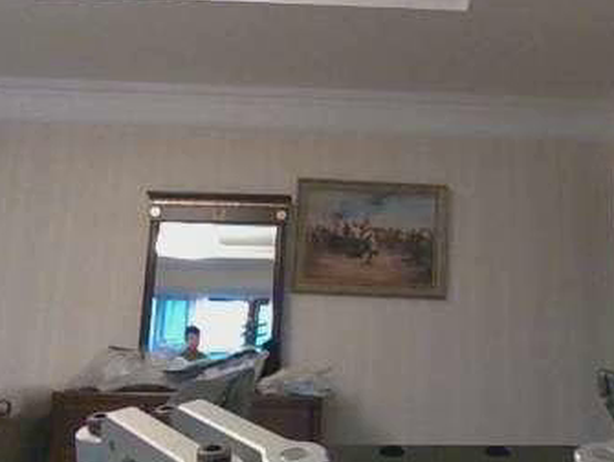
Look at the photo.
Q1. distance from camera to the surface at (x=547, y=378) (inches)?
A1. 144.3 inches.

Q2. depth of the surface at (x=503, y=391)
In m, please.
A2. 3.665 metres.

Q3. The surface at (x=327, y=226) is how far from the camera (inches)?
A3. 152.8 inches.

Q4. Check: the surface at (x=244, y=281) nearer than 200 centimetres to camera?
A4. No.

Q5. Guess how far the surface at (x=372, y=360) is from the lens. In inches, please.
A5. 147.0 inches.

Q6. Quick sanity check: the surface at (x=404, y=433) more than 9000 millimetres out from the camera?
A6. No.

